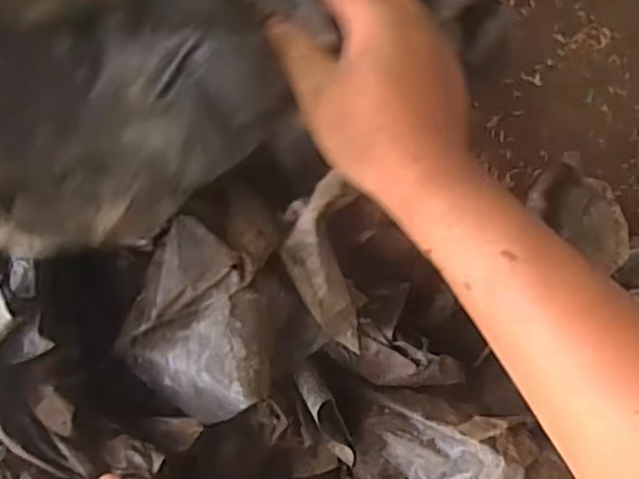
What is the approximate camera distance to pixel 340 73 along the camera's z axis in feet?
1.10

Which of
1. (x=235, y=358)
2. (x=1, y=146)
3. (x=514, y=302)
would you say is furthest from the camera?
(x=235, y=358)

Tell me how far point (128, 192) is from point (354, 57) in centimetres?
12.6

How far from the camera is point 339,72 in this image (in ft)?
1.11

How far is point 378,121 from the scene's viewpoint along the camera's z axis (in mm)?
324

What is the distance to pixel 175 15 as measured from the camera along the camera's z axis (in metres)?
0.37

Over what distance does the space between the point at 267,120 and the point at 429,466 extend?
0.722 feet

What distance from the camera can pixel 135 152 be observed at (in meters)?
0.33

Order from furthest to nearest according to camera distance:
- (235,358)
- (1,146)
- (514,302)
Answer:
(235,358) > (1,146) > (514,302)

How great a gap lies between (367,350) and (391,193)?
4.54 inches

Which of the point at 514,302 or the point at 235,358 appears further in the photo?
the point at 235,358

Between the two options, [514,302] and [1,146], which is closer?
[514,302]

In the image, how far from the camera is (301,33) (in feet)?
1.18

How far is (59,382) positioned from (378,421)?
18.5cm

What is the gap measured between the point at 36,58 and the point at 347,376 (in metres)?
0.23

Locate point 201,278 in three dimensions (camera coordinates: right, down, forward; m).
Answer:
(-0.061, 0.022, 0.357)

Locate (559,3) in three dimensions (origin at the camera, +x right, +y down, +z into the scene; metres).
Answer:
(0.201, -0.193, 0.560)

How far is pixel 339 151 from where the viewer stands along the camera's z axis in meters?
0.34

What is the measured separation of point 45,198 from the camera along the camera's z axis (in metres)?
0.32

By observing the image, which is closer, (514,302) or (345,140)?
(514,302)

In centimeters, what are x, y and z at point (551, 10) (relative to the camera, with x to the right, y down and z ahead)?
(19.4, -18.8, 55.9)

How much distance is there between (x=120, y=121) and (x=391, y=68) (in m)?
0.14

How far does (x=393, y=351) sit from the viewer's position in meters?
0.40
